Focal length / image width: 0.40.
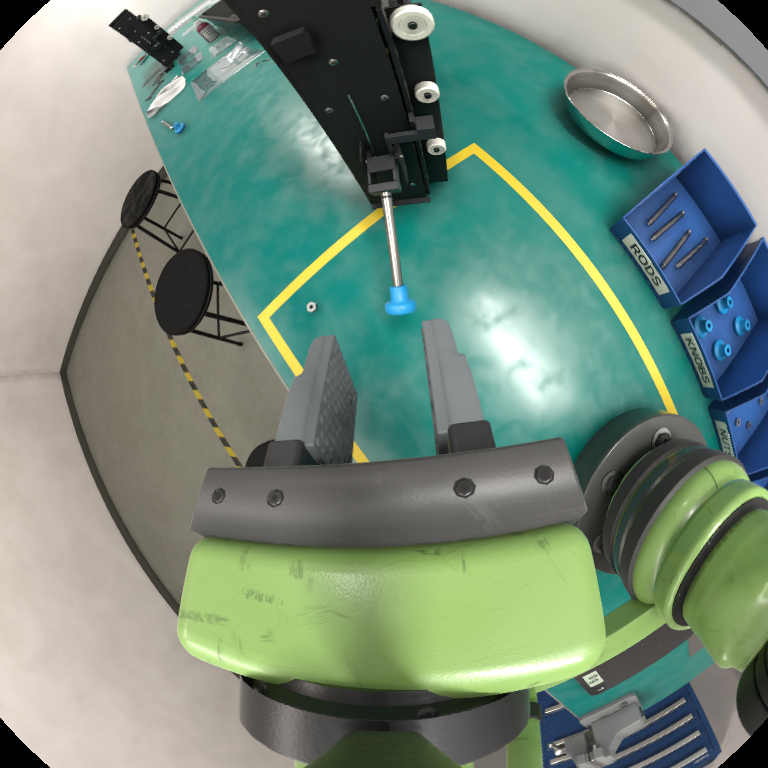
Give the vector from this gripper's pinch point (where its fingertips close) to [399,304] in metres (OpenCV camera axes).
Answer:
(0.011, -0.051, 0.098)

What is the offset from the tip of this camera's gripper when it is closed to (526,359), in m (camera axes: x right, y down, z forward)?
(0.135, -0.014, 0.139)

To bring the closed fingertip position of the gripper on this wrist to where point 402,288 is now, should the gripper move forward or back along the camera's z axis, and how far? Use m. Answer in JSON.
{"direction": "forward", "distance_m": 0.097}

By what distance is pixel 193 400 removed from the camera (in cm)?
130.5

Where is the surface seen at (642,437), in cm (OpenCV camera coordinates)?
(23.4, 4.8, 20.5)

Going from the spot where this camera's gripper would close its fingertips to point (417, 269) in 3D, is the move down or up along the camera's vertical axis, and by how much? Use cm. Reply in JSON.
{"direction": "up", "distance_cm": 10.4}

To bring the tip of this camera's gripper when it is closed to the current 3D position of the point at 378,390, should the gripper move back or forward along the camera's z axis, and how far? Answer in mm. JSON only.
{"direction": "forward", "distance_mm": 175}

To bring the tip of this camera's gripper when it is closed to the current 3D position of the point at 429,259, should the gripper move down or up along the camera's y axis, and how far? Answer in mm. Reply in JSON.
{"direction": "up", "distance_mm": 114}

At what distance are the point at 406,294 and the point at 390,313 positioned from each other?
0.77 inches

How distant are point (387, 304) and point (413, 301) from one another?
2.1cm

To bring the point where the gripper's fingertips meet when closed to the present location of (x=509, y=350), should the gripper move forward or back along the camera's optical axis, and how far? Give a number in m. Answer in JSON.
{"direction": "forward", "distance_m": 0.143}

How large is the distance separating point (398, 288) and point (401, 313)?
0.064ft

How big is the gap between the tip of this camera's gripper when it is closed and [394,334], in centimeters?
17.2

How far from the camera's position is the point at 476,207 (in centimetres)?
26.9

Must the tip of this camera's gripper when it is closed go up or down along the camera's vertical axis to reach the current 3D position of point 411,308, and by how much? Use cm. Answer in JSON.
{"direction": "up", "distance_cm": 4.9}

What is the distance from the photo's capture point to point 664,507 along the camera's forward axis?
135 millimetres

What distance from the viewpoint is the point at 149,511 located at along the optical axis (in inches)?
59.70

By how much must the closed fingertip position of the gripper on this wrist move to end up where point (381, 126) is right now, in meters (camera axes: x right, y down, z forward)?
(-0.003, -0.176, 0.036)

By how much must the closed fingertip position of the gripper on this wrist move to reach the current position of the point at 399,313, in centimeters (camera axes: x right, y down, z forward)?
(1.1, -4.5, 10.0)

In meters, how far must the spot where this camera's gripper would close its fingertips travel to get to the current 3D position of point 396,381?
0.171
